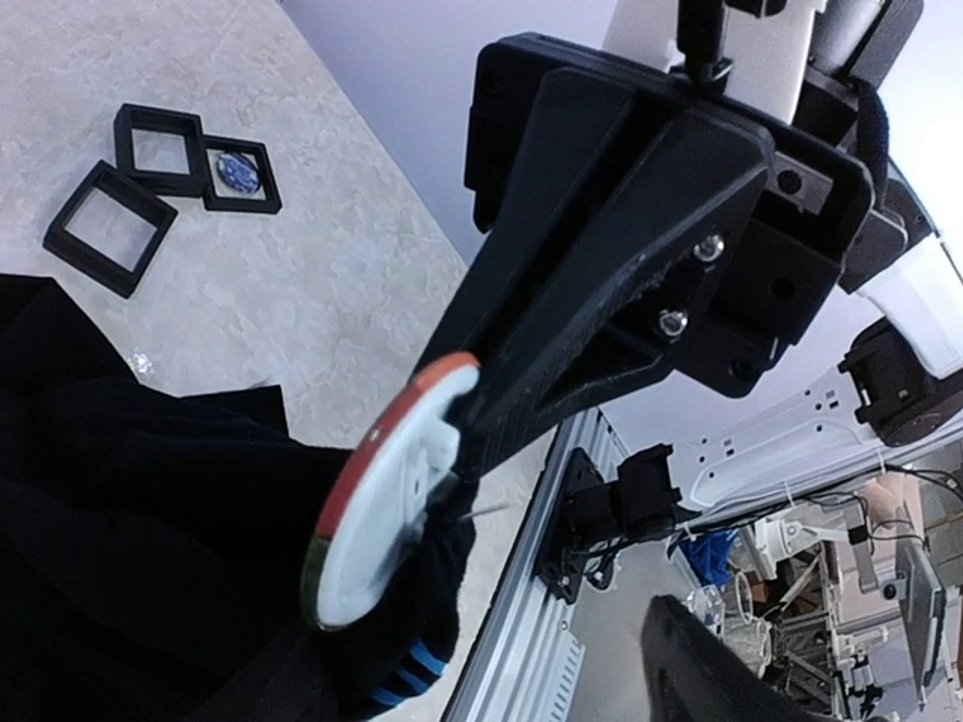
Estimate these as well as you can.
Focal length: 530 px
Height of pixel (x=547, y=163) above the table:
27.6cm
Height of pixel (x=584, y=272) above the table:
27.8cm
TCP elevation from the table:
23.3cm
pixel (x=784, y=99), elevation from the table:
32.5cm
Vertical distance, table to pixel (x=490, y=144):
25.5cm
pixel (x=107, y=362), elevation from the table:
2.3cm
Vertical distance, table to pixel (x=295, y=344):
0.0cm
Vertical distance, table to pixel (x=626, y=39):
29.9cm
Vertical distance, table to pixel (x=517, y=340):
26.8cm
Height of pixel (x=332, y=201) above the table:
0.0cm
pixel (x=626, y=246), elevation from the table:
28.4cm
